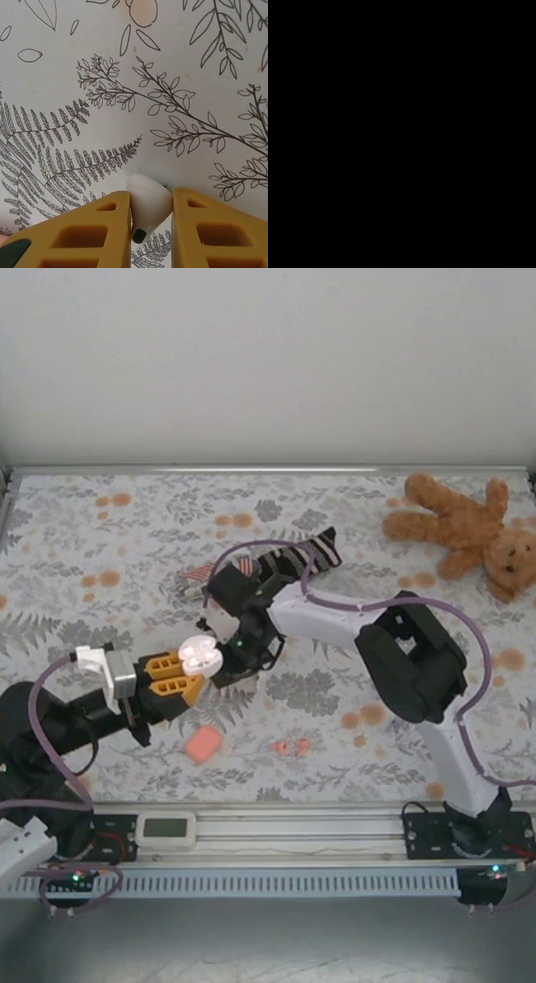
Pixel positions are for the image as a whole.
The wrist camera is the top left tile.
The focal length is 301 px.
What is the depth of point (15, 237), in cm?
6.5
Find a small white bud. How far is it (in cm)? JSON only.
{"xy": [148, 196], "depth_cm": 9.0}
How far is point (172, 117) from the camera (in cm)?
8.8
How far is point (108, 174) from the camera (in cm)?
10.7
